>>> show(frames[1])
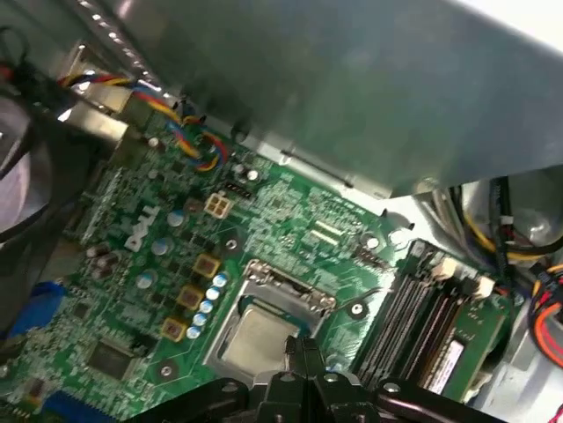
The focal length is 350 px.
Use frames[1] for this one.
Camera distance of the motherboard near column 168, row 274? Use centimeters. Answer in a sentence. The motherboard near column 168, row 274 appears at a camera distance of 18.5 cm.
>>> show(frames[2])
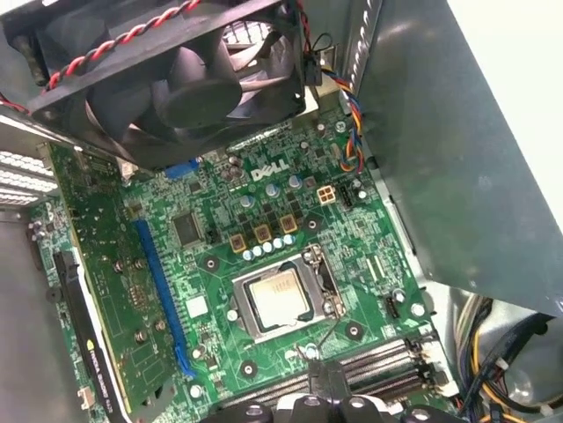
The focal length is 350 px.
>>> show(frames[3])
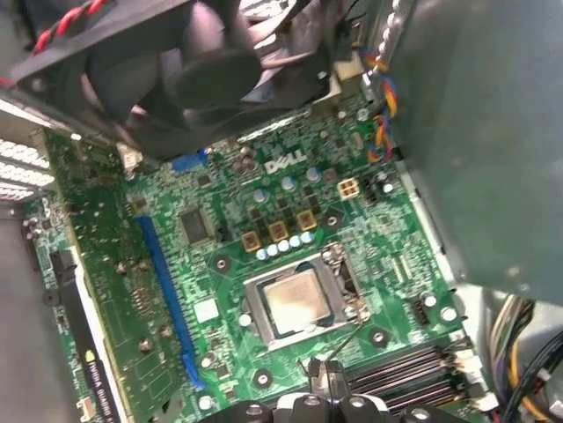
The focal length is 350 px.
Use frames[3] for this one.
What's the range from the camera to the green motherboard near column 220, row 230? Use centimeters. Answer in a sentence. The range from the camera to the green motherboard near column 220, row 230 is 22.2 cm.
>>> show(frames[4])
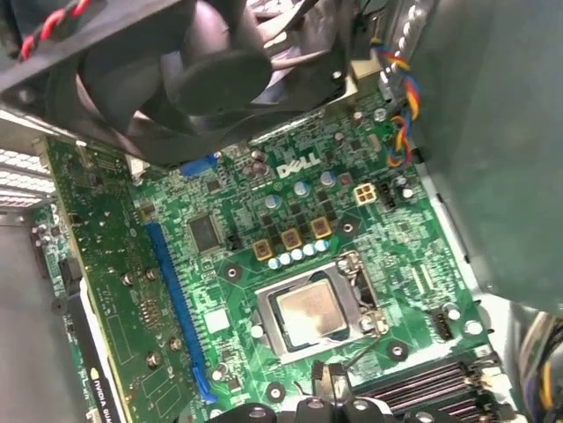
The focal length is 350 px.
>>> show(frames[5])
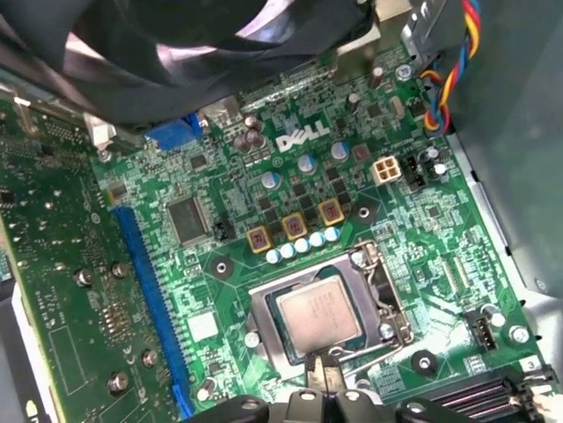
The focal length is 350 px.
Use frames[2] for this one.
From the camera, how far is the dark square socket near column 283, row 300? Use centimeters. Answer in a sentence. The dark square socket near column 283, row 300 has a depth from the camera of 23.0 cm.
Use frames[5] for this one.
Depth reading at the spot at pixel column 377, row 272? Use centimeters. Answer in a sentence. The camera is separated from the spot at pixel column 377, row 272 by 16.3 cm.
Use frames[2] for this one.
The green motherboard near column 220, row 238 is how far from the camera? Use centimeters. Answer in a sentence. Judging by eye, the green motherboard near column 220, row 238 is 24.1 cm from the camera.
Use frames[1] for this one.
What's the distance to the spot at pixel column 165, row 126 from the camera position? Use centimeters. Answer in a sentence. The spot at pixel column 165, row 126 appears at a camera distance of 18.8 cm.
